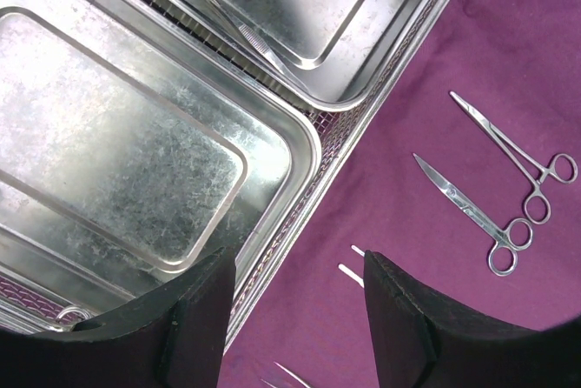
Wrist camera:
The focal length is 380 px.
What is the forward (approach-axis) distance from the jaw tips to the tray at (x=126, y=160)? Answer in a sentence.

The approach depth from the fingertips to the tray at (x=126, y=160) is about 10 centimeters.

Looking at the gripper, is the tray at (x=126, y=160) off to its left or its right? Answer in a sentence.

With respect to the fingers, the tray at (x=126, y=160) is located on the left.

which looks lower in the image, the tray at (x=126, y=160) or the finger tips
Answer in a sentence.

The finger tips are lower in the image.

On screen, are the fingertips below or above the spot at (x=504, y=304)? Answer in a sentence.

In the image, the fingertips are above the spot at (x=504, y=304).

